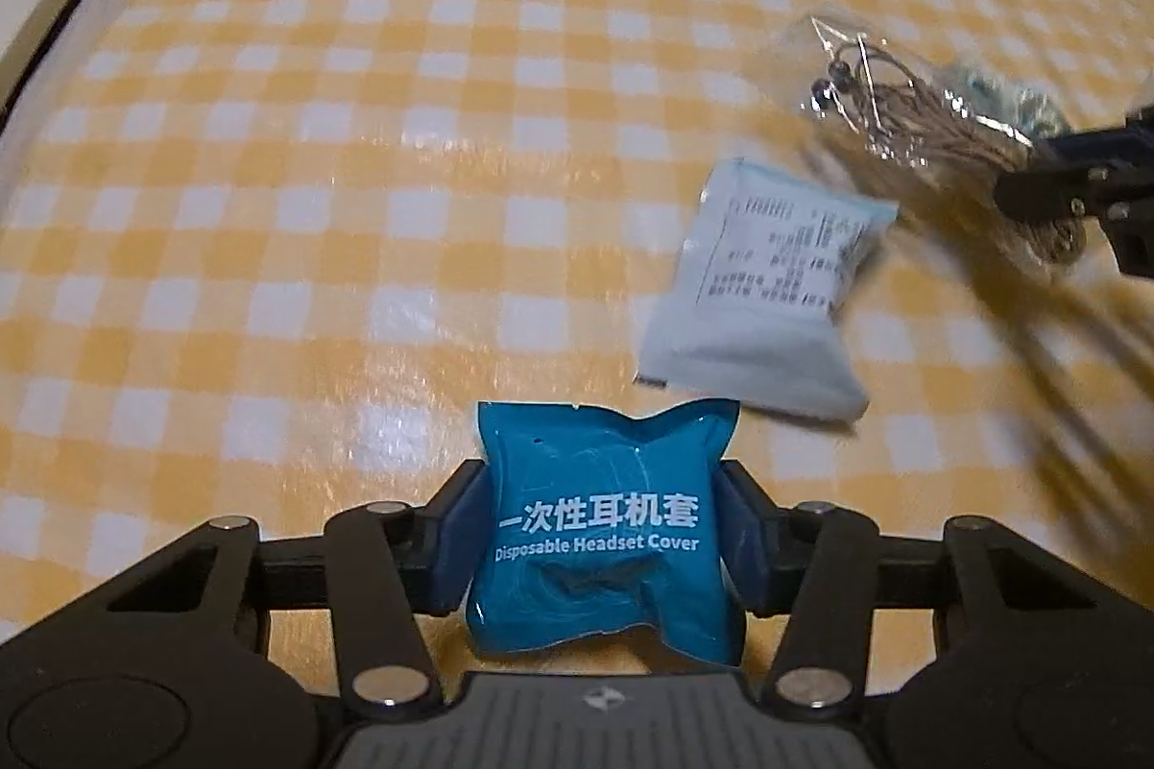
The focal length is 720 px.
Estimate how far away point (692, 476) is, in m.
0.143
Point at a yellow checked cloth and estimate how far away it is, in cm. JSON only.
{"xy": [382, 161], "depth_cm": 24.3}
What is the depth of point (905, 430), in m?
0.216
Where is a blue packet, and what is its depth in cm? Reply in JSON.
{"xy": [606, 513], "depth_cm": 14.0}
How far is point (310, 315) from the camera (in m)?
0.207
